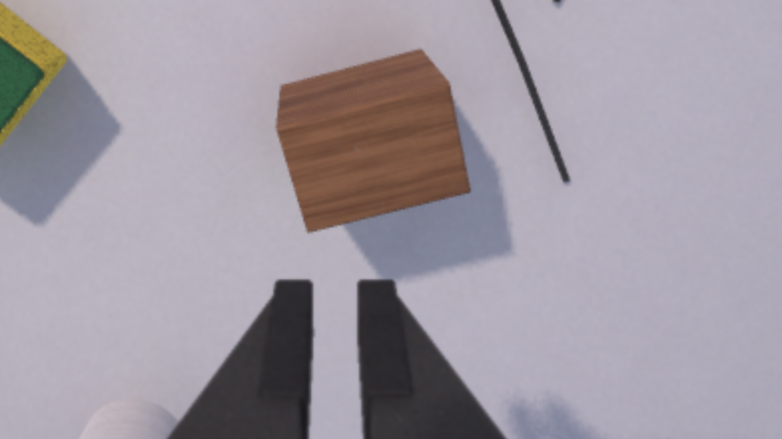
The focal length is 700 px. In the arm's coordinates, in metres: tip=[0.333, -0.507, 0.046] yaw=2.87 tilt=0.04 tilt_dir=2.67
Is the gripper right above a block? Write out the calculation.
Block: at (372, 140)
Spot straight below the gripper: (320, 133)
Offset right in the image ≈ 0.016 m
Offset up in the image ≈ -0.003 m
Image right, in the arm's axes = (cos(yaw), sin(yaw)) = (cos(2.87), sin(2.87)) = (-0.963, 0.268)
Image up, in the arm's axes = (-sin(yaw), cos(yaw)) = (-0.268, -0.963)
Move = offset right × image right + offset up × image up = 0.016 × (-0.963, 0.268) + (-0.003) × (-0.268, -0.963) = (-0.015, 0.007) m
New position = tip + move = (0.333, -0.507) + (-0.015, 0.007) = (0.318, -0.500) m
Length of the move = √((-0.015)² + 0.007²) = 0.017 m
Lined up (within 0.02 m)? 0.017 < 0.02, so yes
